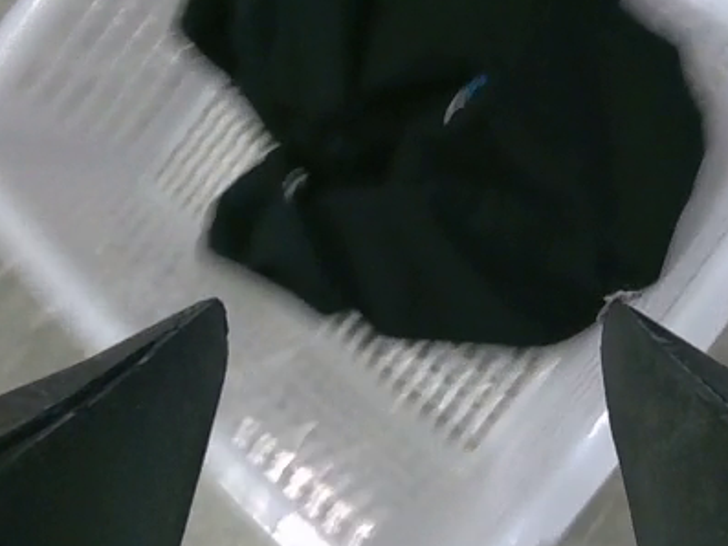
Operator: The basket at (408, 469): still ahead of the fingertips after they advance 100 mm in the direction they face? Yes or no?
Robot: no
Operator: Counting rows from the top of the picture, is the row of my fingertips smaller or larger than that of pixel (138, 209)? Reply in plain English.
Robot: The row number is larger for the fingertips.
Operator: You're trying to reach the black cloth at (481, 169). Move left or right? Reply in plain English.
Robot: The answer is right.
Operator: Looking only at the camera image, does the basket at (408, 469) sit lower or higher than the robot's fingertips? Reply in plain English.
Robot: In the camera image, the basket at (408, 469) appears lower than the robot's fingertips.
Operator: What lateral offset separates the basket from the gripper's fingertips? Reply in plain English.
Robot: Estimate: 8 mm left.
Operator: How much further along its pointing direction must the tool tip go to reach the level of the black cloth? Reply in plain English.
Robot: Around 136 mm to go.
